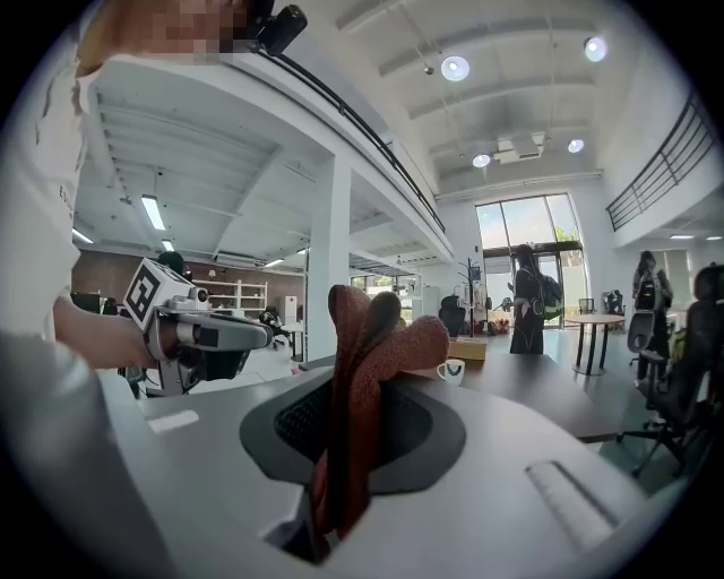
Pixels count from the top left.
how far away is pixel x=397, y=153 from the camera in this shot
351 cm
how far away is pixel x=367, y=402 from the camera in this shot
8 cm
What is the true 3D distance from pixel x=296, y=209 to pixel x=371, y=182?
153 cm
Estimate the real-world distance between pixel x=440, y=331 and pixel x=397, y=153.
477 cm
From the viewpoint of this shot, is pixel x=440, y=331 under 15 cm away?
yes
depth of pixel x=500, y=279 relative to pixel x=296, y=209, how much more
203 cm
